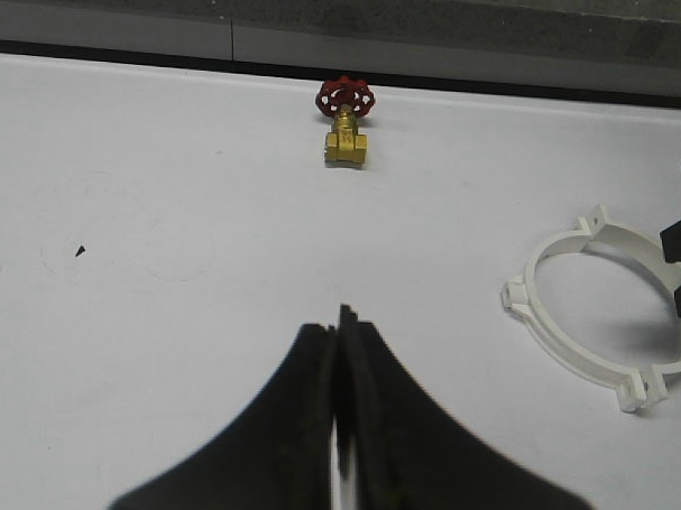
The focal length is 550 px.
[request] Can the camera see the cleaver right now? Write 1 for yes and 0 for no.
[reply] 0
